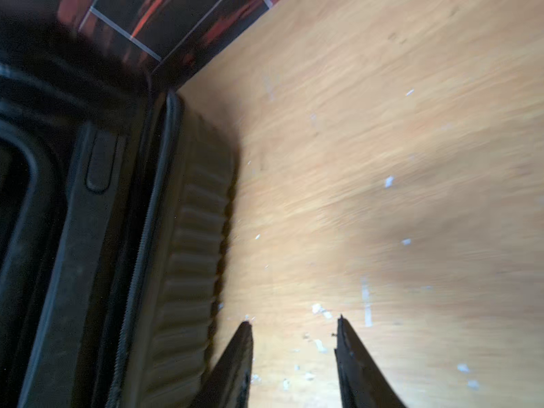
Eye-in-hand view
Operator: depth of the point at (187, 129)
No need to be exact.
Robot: 8 inches.
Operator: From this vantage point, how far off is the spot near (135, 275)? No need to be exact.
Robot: 7 inches.
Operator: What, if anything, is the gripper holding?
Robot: Nothing
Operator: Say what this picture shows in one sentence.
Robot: A gripper's two dark fingertips are open above a wooden surface scattered with small pale specks, with a dark, ridged case-like object on the left.
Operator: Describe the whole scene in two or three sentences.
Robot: A light brown wooden surface fills much of the view, dotted with small white and pale blue marks or bits. On the left is a dark object with a ridged brownish side, and beyond it at the top is a dark patterned area with red streaks and pale lines. Two dark gripper fingertips reach in from the bottom edge.
